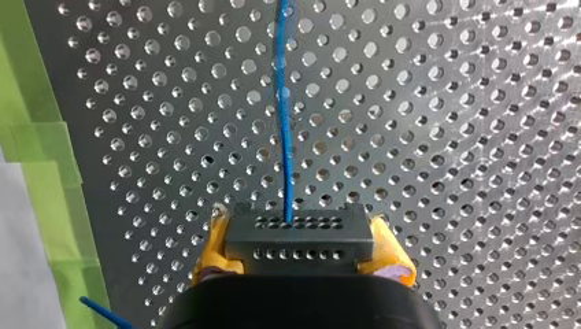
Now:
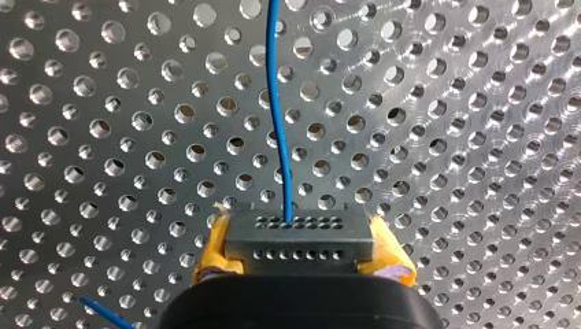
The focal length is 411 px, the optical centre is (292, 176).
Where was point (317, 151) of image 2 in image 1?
[409, 228]
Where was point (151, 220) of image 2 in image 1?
hidden
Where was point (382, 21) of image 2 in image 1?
[461, 151]
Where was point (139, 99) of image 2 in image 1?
[298, 190]
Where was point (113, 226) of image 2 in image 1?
hidden
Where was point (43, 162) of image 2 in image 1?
hidden
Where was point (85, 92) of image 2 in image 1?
[266, 184]
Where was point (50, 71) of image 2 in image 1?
[248, 171]
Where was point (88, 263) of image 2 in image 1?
hidden
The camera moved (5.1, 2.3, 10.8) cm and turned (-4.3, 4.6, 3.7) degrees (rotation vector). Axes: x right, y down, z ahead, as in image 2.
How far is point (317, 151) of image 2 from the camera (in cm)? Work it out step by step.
In image 1: (409, 228)
Lens distortion: small
Corrected for the turn = (409, 228) rotated by (4.3, -4.6, -3.7) degrees = (376, 190)
Parallax in x = 376 - 317 = 59 px
Pixels from centre = 376 - 292 = 84 px
Depth = (focal length · move right - pixels from centre · move ahead) / parallax = (411 · 5.1 - 84 · 10.8) / 59 = (2096.1 - 907.2) / 59 = 1188.9 / 59 = 20.2 cm
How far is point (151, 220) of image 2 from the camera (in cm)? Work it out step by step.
In image 1: hidden, so can't triangulate
Depth ≈ 21.7 cm
